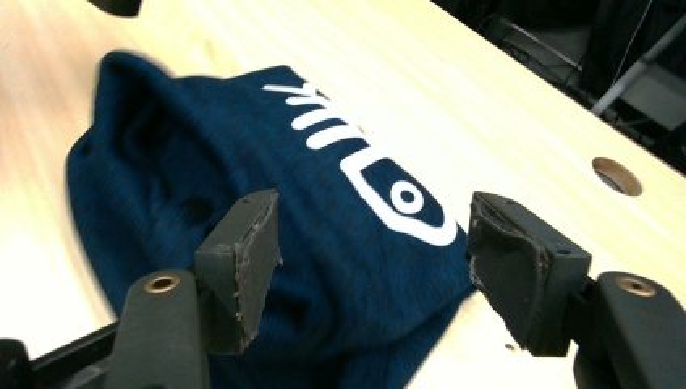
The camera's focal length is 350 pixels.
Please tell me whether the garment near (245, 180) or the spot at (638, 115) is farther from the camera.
the spot at (638, 115)
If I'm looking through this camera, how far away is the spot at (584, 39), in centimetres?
179.3 cm
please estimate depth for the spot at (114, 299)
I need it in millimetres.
156 mm
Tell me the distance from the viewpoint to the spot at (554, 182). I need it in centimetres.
30.8 cm
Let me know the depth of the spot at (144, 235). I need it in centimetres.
16.2 cm
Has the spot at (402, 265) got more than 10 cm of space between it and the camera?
yes
